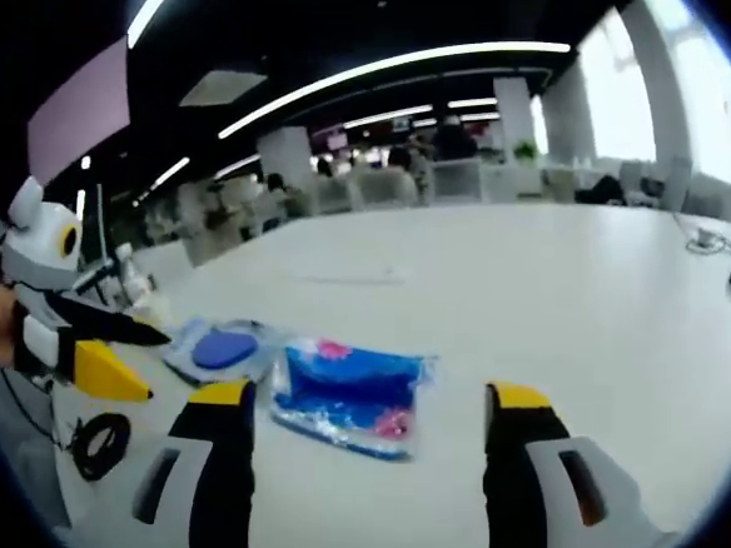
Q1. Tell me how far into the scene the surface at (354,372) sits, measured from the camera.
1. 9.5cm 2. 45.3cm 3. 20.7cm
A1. 3.

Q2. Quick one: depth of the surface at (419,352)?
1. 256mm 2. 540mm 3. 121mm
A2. 1.

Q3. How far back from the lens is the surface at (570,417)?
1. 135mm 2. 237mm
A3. 1.

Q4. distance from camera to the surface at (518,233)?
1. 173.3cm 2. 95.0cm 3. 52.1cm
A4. 3.

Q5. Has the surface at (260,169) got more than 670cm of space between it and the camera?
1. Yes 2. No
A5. 2.

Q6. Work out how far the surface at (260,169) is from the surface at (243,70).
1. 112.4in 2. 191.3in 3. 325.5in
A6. 1.

